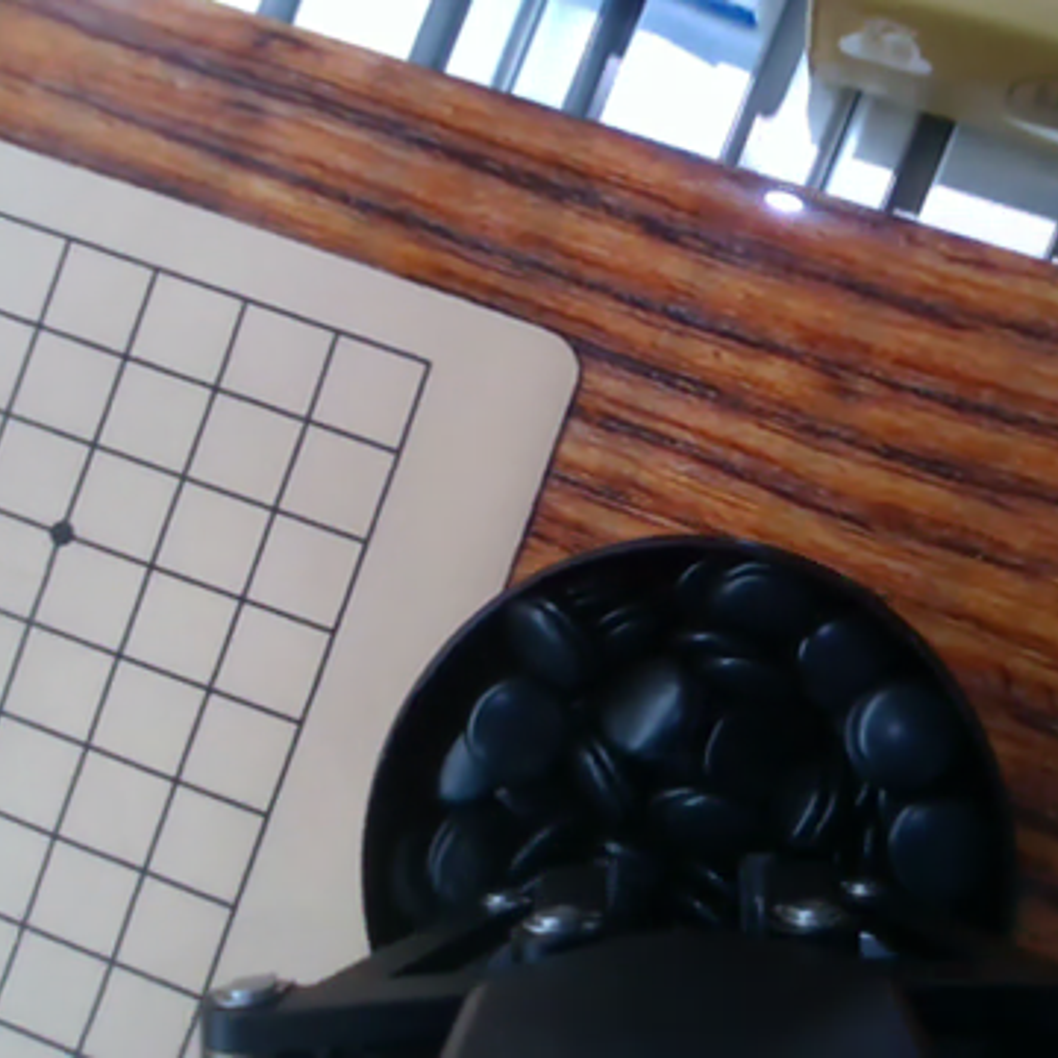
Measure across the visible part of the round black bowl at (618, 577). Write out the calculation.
Real size ~ 11.8 cm
Edge pixels: (385, 745), (979, 731)
Size in the image = sqrt((979 - 385)**2 + (745 - 731)**2) = 594 px
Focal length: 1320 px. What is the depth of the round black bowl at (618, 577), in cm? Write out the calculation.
Depth = focal length * real size / size in the image = 1320 * 11.8 / 594 = 26.2 cm
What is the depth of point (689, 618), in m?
0.268
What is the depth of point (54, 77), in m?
0.329
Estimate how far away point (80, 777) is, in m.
0.318
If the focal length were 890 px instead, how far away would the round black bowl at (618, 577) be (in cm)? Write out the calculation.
Depth = focal length * real size / size in the image = 890 * 11.8 / 594 = 17.7 cm
